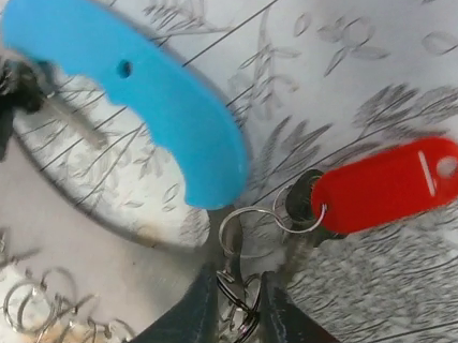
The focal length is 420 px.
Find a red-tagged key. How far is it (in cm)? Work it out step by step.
Location: (410, 179)
Edges: (380, 154), (402, 218)
Size in pixels = √((402 - 380)² + (218 - 154)²) = 68 px
Physical size ≈ 2.1 cm
Depth = focal length · physical size / size in pixels = 420 · 2.1 / 68 = 13.0 cm
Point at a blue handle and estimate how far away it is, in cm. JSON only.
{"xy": [58, 26], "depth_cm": 15.5}
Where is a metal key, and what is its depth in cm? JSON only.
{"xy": [300, 245], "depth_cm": 15.0}
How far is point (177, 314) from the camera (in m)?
0.099
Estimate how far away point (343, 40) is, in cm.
13.0
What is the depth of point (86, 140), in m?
0.170
